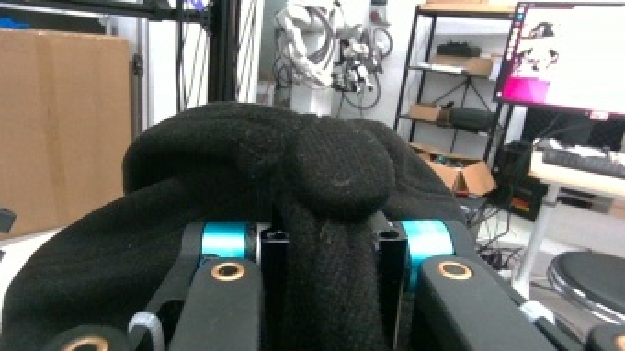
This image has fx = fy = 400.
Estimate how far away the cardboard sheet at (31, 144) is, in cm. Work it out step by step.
Physical size ≈ 80.1 cm
Endpoints: (25, 32), (36, 230)
Apparent size = √((36 − 25)² + (230 − 32)²) = 198 px
Distance = focal length × physical size / apparent size = 400 × 80.1 / 198 = 161.8 cm
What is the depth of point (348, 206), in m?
0.079
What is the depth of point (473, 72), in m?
2.827
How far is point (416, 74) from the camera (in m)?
3.236
